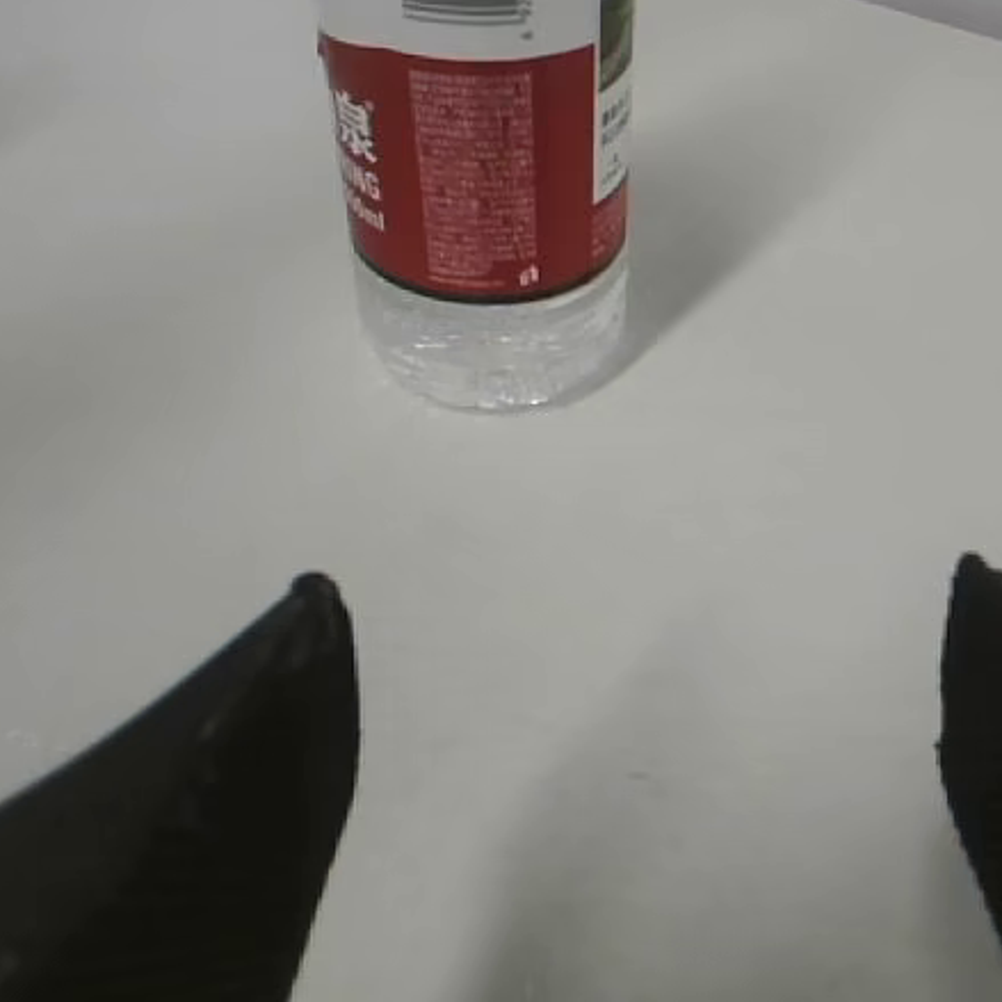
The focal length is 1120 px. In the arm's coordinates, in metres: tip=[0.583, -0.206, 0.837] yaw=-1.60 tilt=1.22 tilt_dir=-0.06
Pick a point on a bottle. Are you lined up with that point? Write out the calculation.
Bottle: at (478, 21)
Spot straight below the gripper: (597, 915)
Gap right in the image: about -0.029 m
Gap up in the image: about 0.116 m
Image right, in the arm's axes = (cos(yaw), sin(yaw)) = (cos(-1.60), sin(-1.60)) = (-0.029, -1.000)
Image up, in the arm's axes = (-sin(yaw), cos(yaw)) = (1.000, -0.029)
Move = gap right * image right + gap up * image up = -0.029 * (-0.029, -1.000) + 0.116 * (1.000, -0.029) = (0.117, 0.026) m
Target = tip + move = (0.583, -0.206) + (0.117, 0.026) = (0.700, -0.180) m
Distance to move = sqrt(0.117^2 + 0.026^2) = 0.120 m
Lined up (within 0.02 m)? 0.120 >= 0.02, so no
